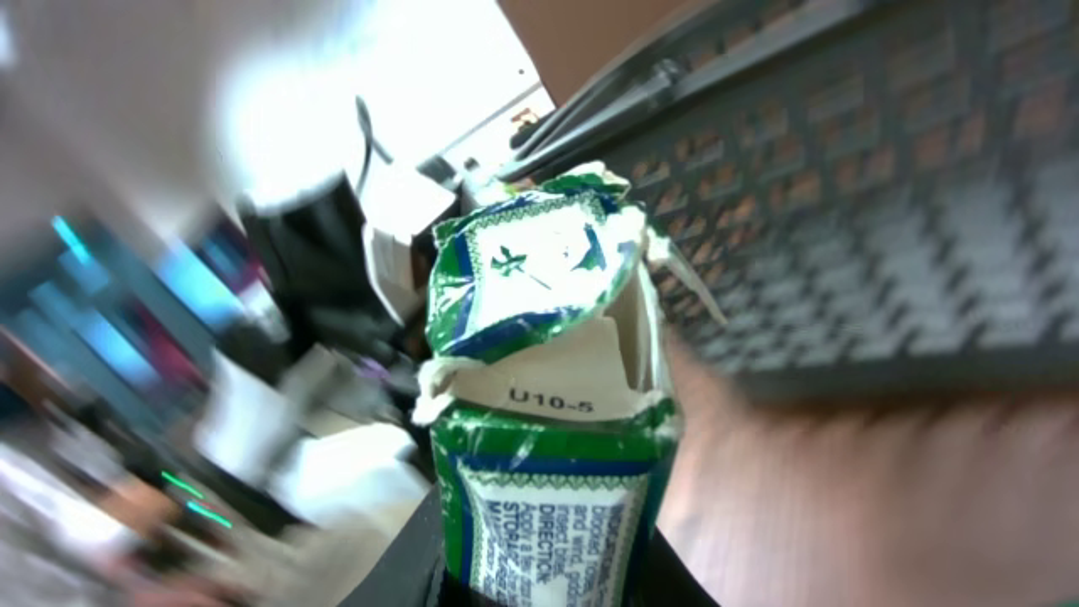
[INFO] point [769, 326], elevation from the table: 8.9cm
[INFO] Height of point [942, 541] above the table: 0.0cm
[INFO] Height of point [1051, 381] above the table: 0.0cm
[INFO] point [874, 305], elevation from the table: 9.1cm
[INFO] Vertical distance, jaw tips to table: 27.0cm
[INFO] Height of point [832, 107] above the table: 22.6cm
